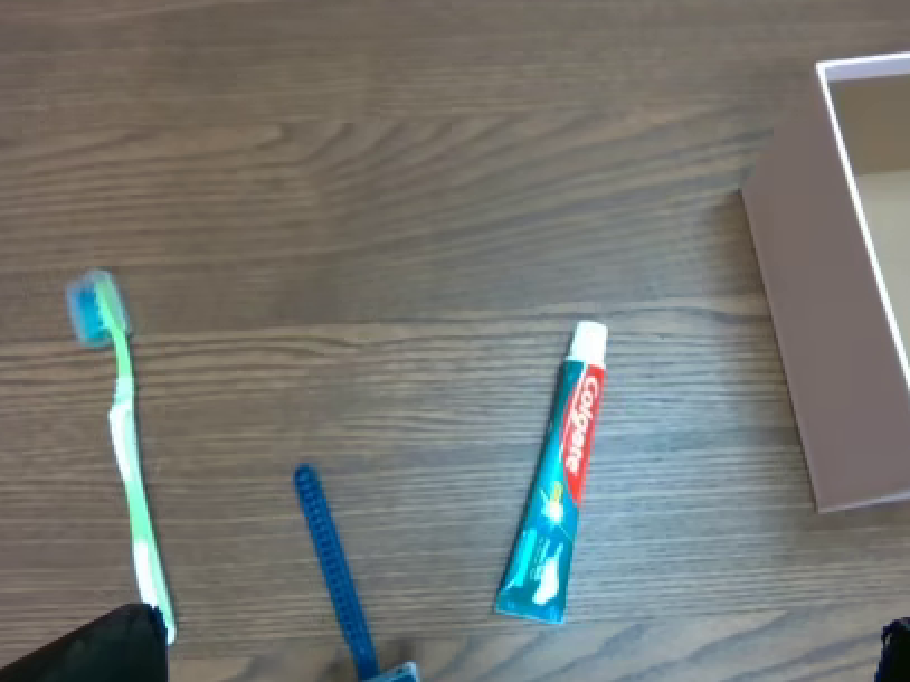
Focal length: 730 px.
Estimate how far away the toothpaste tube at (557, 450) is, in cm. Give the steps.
Actual size ≈ 14.4 cm
Endpoints: (528, 619), (580, 324)
Size in pixels = √((580 - 528)² + (619 - 324)²) = 300 px
Distance = focal length × actual size / size in pixels = 730 × 14.4 / 300 = 35.0 cm
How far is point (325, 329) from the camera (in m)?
0.379
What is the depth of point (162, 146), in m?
0.404
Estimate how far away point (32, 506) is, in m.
0.349
